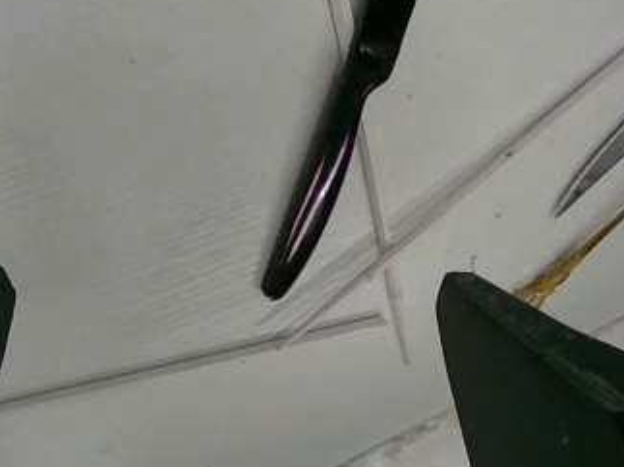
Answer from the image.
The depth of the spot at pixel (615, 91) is 0.37 meters.
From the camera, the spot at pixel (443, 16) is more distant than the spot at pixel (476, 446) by 0.17 meters.
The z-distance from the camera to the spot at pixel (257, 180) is 0.29 meters.
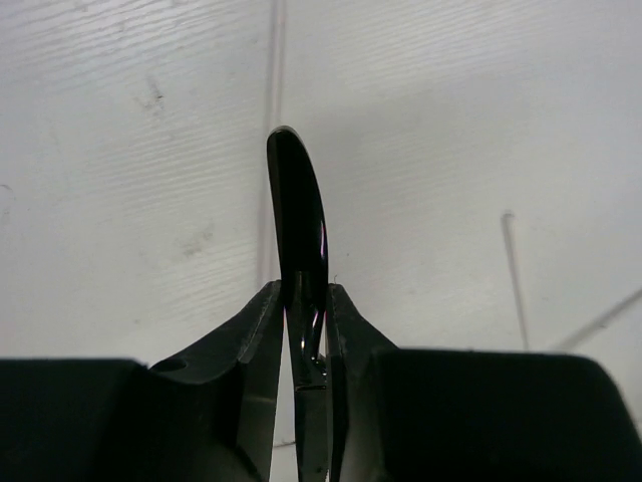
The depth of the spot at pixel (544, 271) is 0.30 meters.
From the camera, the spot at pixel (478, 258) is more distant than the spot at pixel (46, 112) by 0.08 meters.
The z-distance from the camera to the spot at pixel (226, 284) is 0.25 meters.
